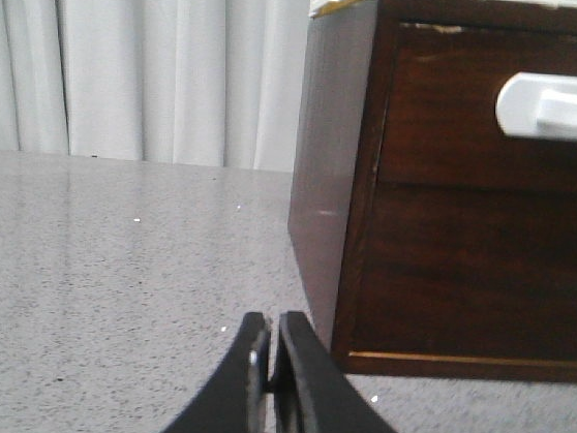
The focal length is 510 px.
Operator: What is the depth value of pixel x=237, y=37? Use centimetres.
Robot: 73.0 centimeters
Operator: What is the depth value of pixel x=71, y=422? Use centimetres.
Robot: 24.7 centimeters
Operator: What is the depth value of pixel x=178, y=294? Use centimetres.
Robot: 37.8 centimeters
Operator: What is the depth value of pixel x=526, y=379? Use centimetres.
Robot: 31.9 centimeters
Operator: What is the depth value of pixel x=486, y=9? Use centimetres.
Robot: 25.1 centimeters
